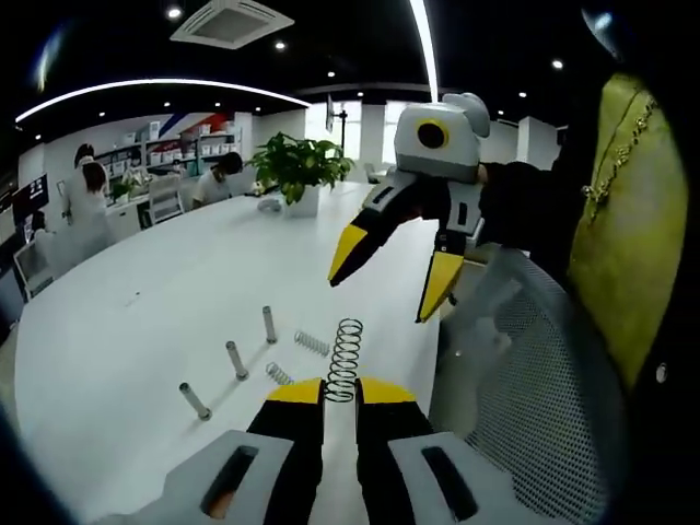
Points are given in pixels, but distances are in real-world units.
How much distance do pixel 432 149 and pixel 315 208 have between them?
770 mm

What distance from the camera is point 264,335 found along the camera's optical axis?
31.9 cm

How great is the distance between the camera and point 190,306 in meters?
0.357

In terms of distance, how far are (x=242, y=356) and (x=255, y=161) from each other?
72.9 centimetres

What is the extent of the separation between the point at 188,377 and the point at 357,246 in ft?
0.886

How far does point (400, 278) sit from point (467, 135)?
1.214ft

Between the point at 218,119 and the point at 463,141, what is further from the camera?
the point at 218,119

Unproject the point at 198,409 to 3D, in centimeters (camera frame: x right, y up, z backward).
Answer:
(-15.4, -14.5, -17.6)

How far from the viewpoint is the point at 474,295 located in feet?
1.015

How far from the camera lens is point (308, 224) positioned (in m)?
0.793

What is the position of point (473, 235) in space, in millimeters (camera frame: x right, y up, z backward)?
(94, 27, -150)

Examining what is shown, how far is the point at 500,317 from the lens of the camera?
0.239m

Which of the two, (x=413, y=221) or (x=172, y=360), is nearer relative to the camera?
(x=172, y=360)

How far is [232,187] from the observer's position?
1.390 metres

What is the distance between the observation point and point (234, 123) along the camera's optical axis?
502.1cm

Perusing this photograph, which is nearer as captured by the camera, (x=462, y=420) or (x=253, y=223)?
(x=462, y=420)

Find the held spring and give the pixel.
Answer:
(345, 353)

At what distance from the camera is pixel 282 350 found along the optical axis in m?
0.296
